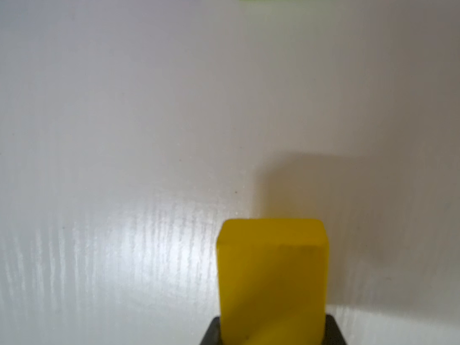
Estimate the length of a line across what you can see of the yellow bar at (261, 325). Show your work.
Real size ≈ 2.8 cm
Opposite edges: (220, 325), (324, 325)
Apparent size = 324 - 220 = 104 px
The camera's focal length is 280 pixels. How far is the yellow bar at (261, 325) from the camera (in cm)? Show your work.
Distance from the camera = focal length × real size / apparent size = 280 × 2.8 / 104 = 7.5 cm
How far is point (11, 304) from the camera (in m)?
0.120
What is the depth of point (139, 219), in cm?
10.6
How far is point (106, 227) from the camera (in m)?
0.108
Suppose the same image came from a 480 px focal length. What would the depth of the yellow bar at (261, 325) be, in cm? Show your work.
Distance from the camera = focal length × real size / apparent size = 480 × 2.8 / 104 = 12.9 cm
